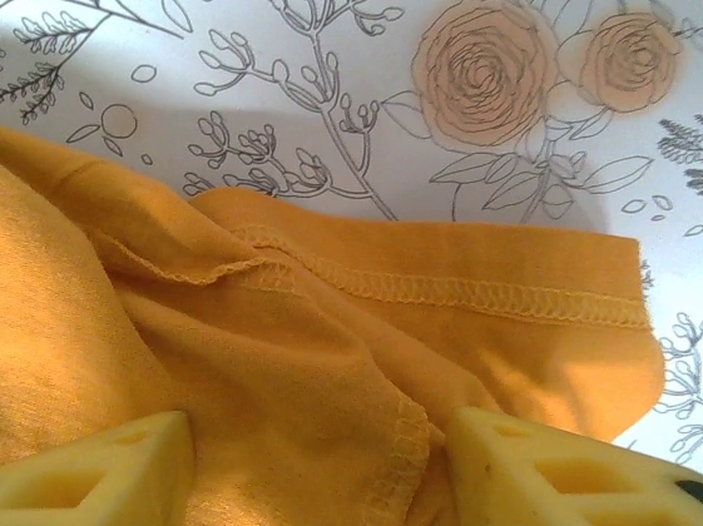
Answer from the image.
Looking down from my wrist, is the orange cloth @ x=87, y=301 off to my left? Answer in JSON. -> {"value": true}
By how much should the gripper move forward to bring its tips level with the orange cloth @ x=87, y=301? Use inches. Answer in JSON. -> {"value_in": 0.3}
